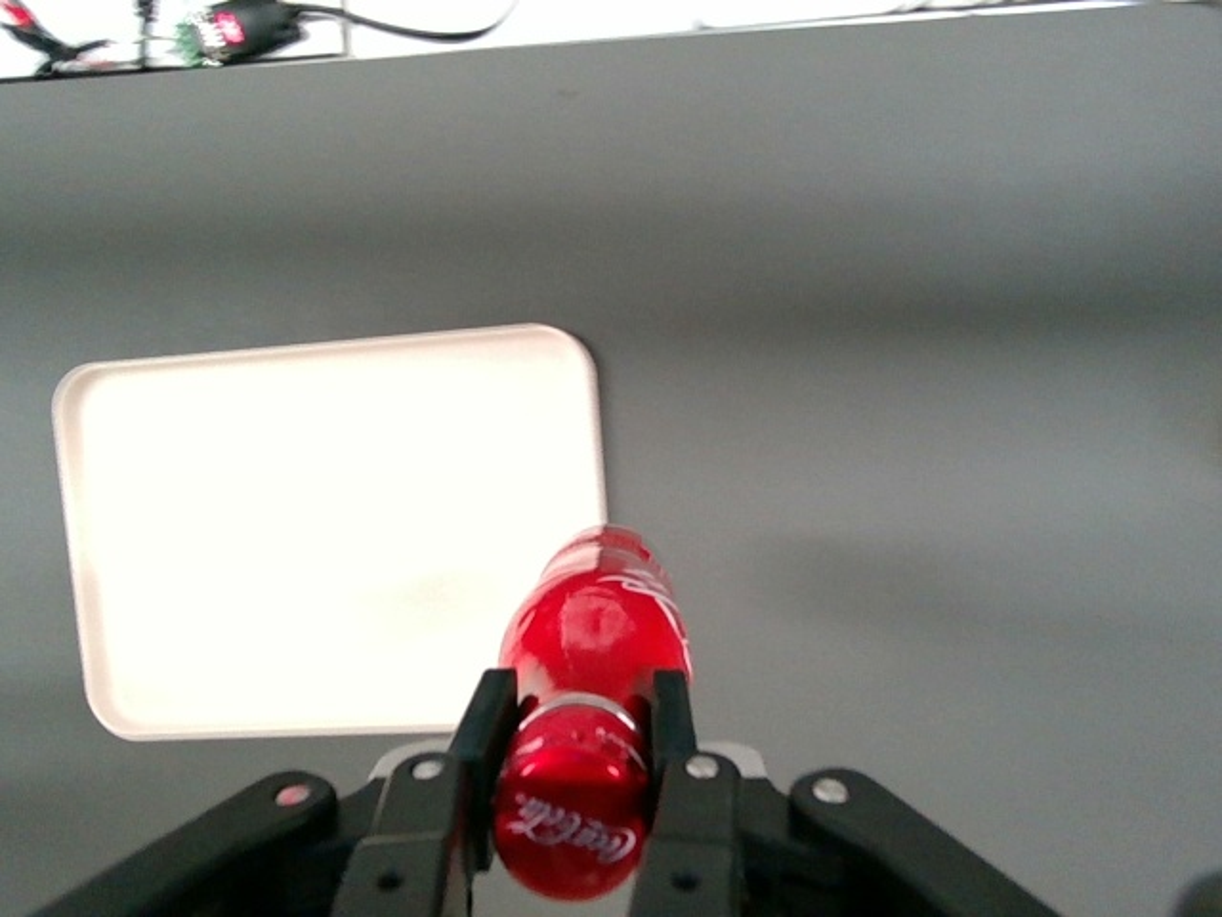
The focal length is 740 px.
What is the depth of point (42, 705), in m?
0.50
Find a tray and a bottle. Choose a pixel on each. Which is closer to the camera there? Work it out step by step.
Tray: pixel (325, 526), depth ≈ 48.6 cm
Bottle: pixel (585, 734), depth ≈ 11.8 cm
Depths: 11.8 < 48.6
Closer: bottle
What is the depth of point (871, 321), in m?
0.45
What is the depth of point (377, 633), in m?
0.49
